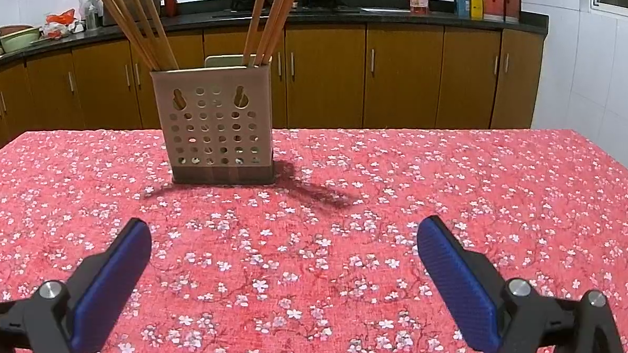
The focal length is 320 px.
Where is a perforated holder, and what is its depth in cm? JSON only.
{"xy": [214, 112], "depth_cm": 34.5}
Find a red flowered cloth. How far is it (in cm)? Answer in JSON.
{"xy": [285, 331], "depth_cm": 19.7}
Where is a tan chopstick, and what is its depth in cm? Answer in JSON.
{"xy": [255, 15], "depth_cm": 28.5}
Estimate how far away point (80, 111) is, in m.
1.520
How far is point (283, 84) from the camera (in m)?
1.503
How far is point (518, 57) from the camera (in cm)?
144.6
